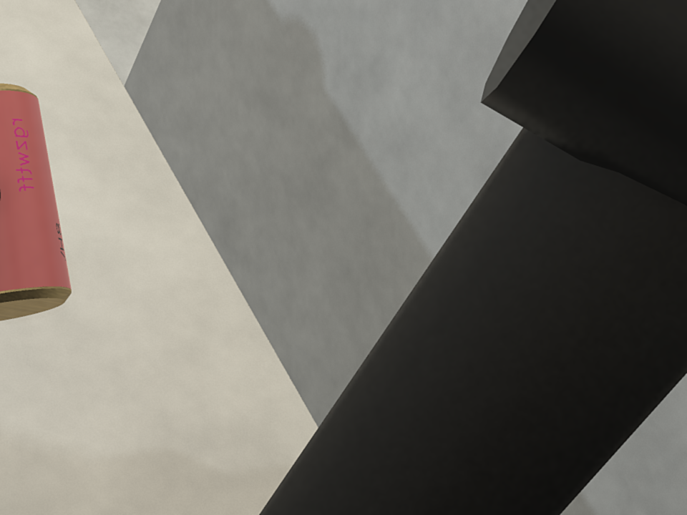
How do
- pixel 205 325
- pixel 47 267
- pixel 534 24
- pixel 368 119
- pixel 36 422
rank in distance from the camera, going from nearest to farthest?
pixel 534 24 < pixel 47 267 < pixel 36 422 < pixel 205 325 < pixel 368 119

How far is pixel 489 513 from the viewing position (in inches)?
20.39

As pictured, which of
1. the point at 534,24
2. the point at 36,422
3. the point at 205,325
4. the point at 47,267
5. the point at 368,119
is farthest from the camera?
the point at 368,119

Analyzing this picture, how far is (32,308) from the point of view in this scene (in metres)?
0.854

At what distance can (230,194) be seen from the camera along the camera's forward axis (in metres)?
1.766

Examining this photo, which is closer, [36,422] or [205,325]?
[36,422]

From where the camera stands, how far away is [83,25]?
121.0 cm

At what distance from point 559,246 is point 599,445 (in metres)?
0.078

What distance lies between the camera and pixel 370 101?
1.546 meters

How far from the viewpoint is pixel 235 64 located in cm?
171.4

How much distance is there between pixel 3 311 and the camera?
0.844 metres

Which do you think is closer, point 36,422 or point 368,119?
point 36,422

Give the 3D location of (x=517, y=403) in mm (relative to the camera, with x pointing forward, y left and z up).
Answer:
(484, -50, -42)

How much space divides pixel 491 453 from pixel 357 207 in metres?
1.097

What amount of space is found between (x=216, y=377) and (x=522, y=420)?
589 millimetres

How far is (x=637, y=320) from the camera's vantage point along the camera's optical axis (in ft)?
1.496

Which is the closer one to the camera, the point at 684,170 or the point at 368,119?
the point at 684,170

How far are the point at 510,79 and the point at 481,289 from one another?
0.276 ft

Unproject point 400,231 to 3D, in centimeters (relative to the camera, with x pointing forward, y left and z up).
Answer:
(154.4, -5.2, 2.4)

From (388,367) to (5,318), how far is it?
1.306 ft

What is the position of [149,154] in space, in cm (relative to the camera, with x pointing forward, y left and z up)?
(115.7, 13.4, 7.1)

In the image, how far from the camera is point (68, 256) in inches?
42.29

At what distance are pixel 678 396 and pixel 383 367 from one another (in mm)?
817
